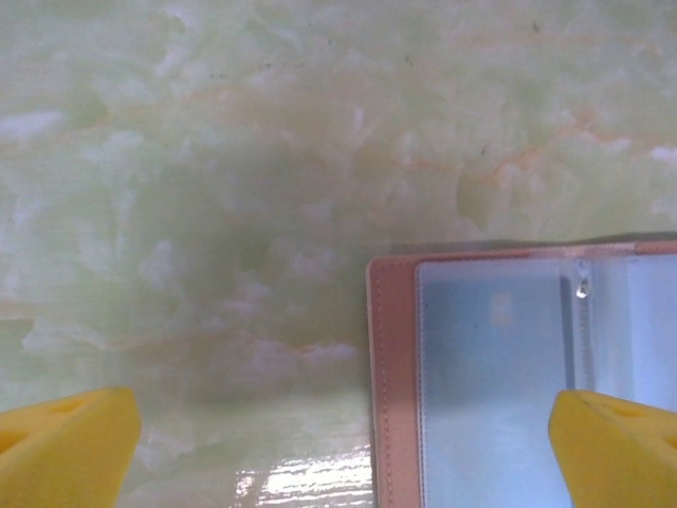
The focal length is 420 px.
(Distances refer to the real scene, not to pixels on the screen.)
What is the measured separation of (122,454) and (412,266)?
10.0 centimetres

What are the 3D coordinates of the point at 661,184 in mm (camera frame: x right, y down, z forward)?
(127, -27, 162)

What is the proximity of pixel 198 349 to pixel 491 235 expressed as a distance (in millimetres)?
109

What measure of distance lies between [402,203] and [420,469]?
0.304 feet

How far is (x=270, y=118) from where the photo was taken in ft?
0.467

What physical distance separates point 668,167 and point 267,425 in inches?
7.11

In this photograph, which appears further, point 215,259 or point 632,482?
point 215,259

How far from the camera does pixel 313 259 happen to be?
0.142 metres

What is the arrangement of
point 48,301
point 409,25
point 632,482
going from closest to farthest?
point 632,482
point 48,301
point 409,25

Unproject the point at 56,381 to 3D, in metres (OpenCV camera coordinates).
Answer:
(-0.089, 0.040, 0.129)

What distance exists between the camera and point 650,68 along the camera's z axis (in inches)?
6.43

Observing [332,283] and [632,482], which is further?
[332,283]

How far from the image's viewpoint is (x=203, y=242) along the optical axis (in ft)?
0.451

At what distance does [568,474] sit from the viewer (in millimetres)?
87

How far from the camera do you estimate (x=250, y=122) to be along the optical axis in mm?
141

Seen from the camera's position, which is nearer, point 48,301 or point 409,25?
point 48,301

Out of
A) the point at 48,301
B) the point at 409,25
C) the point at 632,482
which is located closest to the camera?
the point at 632,482

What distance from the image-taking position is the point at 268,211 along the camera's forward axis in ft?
0.462

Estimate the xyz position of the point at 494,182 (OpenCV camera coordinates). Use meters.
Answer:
(0.057, -0.026, 0.152)

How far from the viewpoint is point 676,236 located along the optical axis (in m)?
0.162

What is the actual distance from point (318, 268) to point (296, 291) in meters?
0.011

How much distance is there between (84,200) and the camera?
13.3 centimetres
